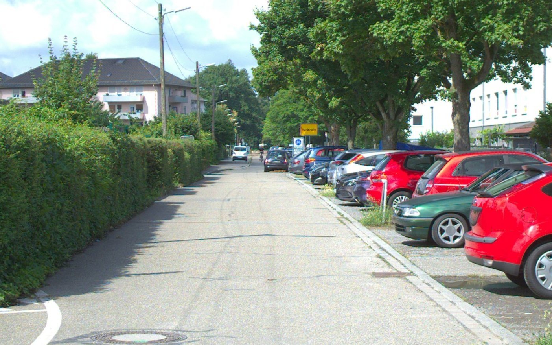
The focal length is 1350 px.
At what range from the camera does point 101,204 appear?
2134cm

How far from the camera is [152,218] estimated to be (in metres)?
28.4

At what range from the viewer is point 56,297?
45.5 ft

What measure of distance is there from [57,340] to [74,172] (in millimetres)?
8252

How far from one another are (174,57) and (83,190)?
37.8 meters

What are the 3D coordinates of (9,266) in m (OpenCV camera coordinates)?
(-2.80, 0.97, 14.13)

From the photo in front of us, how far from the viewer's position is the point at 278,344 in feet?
35.3

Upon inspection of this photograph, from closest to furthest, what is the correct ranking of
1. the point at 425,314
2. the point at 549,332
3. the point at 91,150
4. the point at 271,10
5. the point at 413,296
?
the point at 549,332 < the point at 425,314 < the point at 413,296 < the point at 91,150 < the point at 271,10

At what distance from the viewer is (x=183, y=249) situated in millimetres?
20700

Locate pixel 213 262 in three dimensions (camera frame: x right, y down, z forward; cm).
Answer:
(-85, 123, 1845)

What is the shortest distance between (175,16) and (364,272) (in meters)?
40.8

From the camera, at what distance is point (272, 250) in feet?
67.9

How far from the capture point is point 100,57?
29.7 meters

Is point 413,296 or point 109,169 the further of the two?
point 109,169

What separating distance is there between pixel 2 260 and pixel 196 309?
1.96 meters

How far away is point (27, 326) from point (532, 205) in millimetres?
5512

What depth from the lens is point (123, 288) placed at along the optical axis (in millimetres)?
14955

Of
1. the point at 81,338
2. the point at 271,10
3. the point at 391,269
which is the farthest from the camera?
the point at 271,10

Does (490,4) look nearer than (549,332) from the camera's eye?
No

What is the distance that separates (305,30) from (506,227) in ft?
85.3

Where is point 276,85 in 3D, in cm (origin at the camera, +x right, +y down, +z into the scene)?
(1, -448, 7034)

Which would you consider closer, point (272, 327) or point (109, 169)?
point (272, 327)

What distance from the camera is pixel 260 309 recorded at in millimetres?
13120
